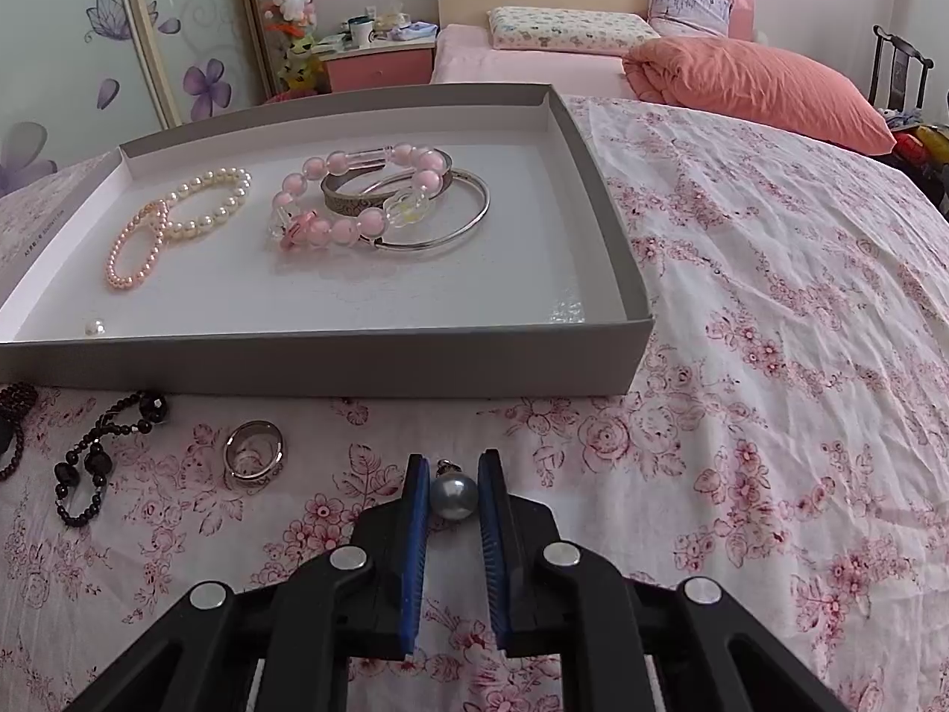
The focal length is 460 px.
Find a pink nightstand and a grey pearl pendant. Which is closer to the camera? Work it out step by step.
Pink nightstand: pixel (381, 64), depth ≈ 156.3 cm
Grey pearl pendant: pixel (453, 496), depth ≈ 11.5 cm
Comparison: 11.5 < 156.3
Answer: grey pearl pendant
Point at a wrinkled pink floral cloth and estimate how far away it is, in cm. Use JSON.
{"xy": [791, 355], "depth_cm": 14.7}
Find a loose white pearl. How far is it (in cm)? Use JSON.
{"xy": [95, 326], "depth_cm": 16.2}
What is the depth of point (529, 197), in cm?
21.4
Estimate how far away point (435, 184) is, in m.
0.185
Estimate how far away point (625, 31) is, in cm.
131.0
